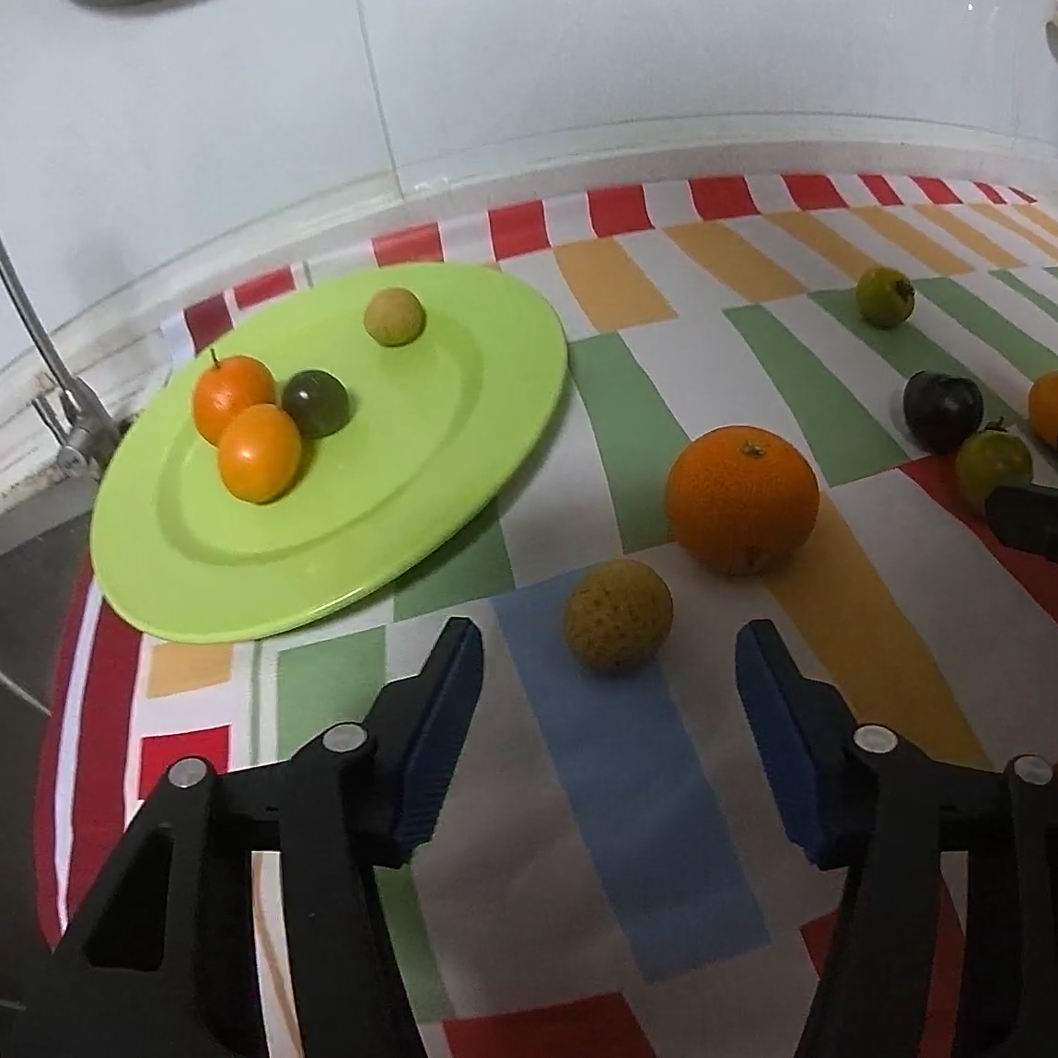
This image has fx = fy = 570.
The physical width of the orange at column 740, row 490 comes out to 4 centimeters.
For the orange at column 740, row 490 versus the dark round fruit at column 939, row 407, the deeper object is the dark round fruit.
